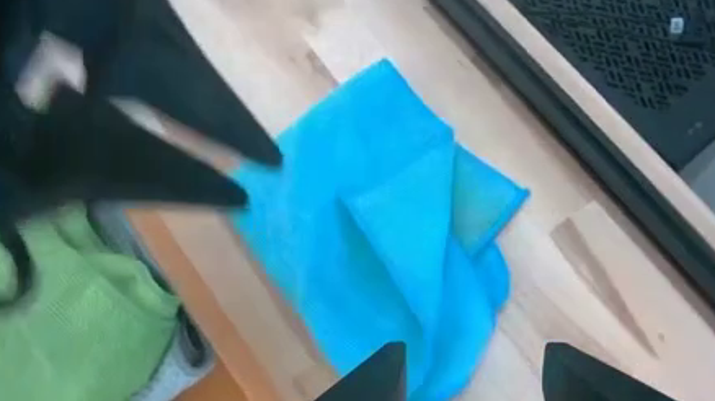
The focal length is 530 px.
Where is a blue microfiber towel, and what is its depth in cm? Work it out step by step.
Position in the image: (381, 212)
Edges: (299, 121), (485, 345)
Span in the image = sqrt((485 - 299)^2 + (345 - 121)^2) = 291 px
True span ≈ 20.0 cm
Depth = focal length * true span / span in the image = 530 * 20.0 / 291 = 36.4 cm
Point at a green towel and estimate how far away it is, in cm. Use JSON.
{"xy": [43, 364], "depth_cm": 30.2}
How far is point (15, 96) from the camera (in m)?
0.152
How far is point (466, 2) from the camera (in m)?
0.391
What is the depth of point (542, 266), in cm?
35.2
